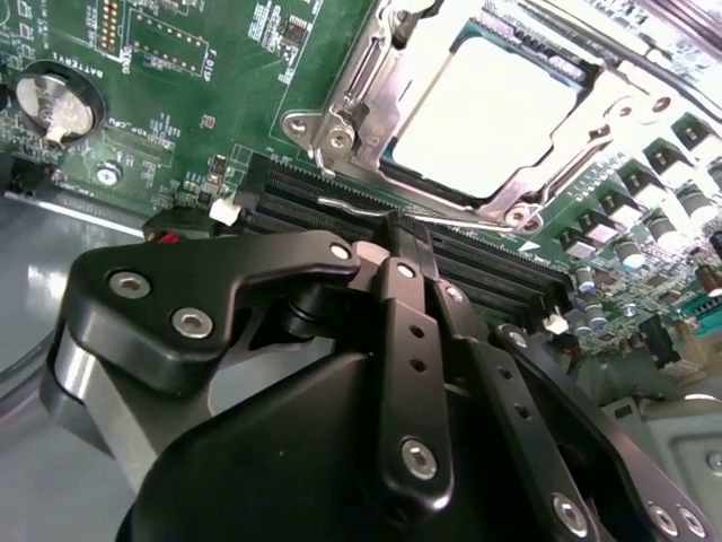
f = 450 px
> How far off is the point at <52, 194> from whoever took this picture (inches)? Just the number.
6.2
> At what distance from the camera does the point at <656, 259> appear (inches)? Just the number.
7.3
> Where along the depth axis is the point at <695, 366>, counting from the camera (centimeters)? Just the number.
20.3
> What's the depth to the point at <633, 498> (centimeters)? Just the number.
8.0
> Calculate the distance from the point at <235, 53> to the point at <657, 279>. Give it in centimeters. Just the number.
19.1
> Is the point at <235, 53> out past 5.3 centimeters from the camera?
Yes.
